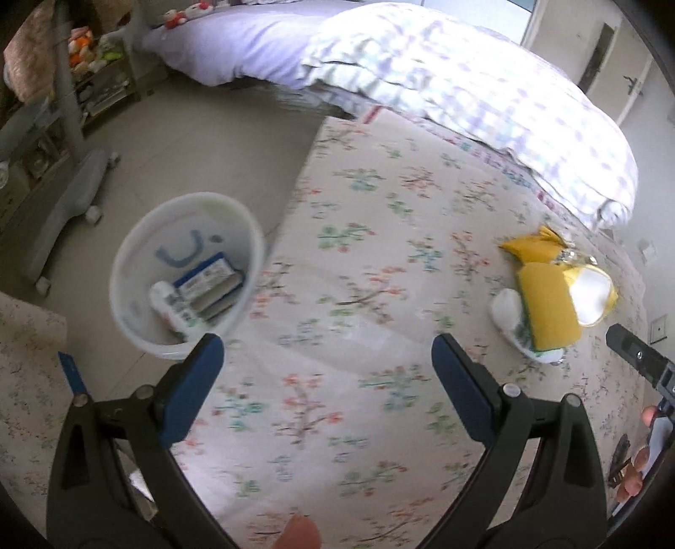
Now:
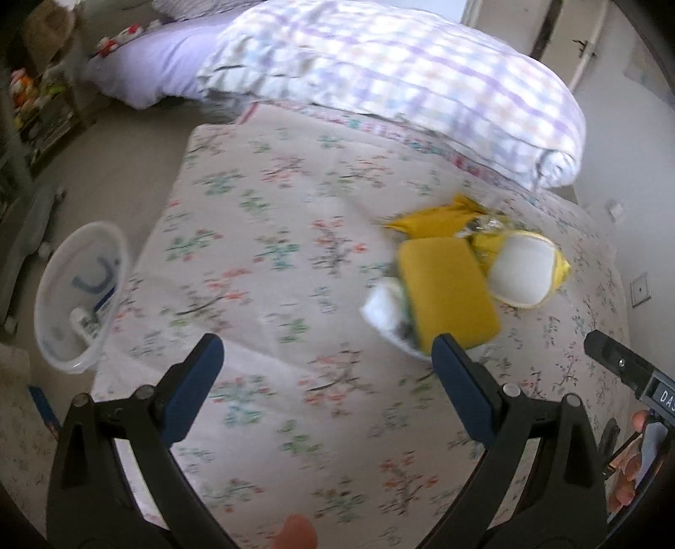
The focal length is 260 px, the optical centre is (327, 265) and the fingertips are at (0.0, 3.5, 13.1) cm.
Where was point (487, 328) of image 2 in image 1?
[570, 338]
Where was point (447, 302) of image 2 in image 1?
[552, 315]
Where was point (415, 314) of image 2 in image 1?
[529, 321]
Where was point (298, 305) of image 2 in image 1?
[446, 304]
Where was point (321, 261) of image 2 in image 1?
[459, 269]
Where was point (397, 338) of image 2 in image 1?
[514, 338]
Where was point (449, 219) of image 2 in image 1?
[545, 248]
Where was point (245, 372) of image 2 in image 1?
[405, 361]
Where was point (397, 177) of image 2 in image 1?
[502, 204]
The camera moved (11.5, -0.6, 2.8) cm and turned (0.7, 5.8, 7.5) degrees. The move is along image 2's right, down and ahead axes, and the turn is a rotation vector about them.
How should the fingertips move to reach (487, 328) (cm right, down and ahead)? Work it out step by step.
Same point in image 1: (570, 338)
Lens distortion: too large to triangulate
Depth ≈ 15.2 cm
Right of the camera ≈ 11.1 cm
Down from the camera ≈ 4.3 cm
Offset = (right, down, depth) - fingertips = (11.1, 4.3, 15.2) - (0.0, 3.5, 13.1) = (11.1, 0.8, 2.1) cm
Between the fingers? no
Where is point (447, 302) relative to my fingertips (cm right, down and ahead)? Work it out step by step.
Same point in image 1: (552, 315)
Lens distortion: too large to triangulate
Depth ≈ 16.4 cm
Right of the camera ≈ 8.2 cm
Down from the camera ≈ 2.5 cm
Offset = (right, down, depth) - fingertips = (8.2, 2.5, 16.4) - (0.0, 3.5, 13.1) = (8.2, -1.0, 3.3) cm
Between the fingers? no
